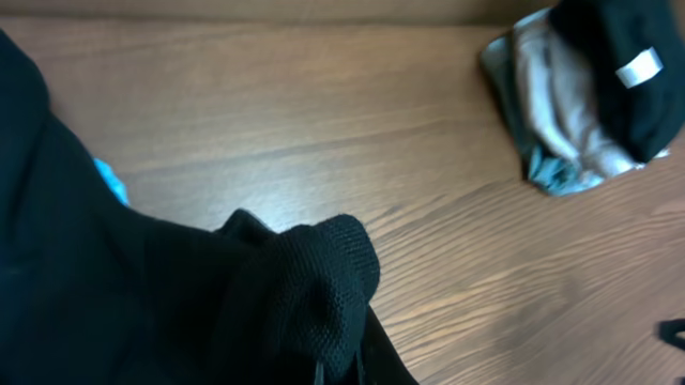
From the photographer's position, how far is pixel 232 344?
0.266 feet

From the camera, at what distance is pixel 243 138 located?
37.3cm

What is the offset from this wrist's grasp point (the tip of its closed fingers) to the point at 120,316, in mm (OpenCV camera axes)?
(-170, 60, 170)

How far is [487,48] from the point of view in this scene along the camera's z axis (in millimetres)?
541

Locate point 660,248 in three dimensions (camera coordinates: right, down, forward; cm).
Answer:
(57.2, 9.9, 61.9)

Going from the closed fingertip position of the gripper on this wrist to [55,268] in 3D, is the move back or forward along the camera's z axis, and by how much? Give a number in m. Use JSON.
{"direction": "forward", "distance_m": 0.157}

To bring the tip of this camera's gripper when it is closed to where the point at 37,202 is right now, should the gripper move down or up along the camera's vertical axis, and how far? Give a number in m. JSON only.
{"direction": "up", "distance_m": 0.027}

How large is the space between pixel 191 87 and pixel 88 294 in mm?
219

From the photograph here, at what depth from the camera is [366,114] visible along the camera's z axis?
0.443 m

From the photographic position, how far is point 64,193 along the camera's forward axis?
26.9 centimetres

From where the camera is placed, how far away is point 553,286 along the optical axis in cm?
49.5

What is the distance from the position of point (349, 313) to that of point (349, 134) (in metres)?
0.365

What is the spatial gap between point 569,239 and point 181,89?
576mm

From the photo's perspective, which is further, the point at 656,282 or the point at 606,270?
the point at 656,282

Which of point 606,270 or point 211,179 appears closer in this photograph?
point 211,179

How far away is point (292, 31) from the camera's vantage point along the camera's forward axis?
1.418 feet

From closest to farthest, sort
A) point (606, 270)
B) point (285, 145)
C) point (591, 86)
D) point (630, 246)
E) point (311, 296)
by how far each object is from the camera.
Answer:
1. point (311, 296)
2. point (285, 145)
3. point (591, 86)
4. point (606, 270)
5. point (630, 246)

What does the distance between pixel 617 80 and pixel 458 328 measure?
0.345 meters

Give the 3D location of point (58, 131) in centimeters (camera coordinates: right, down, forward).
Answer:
(-23.7, -5.2, 28.6)

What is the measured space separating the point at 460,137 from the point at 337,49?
0.210 m

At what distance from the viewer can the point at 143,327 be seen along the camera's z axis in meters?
0.268

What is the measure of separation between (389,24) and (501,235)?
13.38 inches

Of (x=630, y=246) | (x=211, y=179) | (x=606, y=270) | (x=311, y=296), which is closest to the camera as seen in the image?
(x=311, y=296)

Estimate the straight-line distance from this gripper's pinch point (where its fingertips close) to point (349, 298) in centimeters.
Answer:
2.2

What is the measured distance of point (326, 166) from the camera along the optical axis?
0.403 metres

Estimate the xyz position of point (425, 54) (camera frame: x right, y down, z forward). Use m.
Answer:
(0.121, -0.207, 0.512)

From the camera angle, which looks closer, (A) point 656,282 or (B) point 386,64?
(B) point 386,64
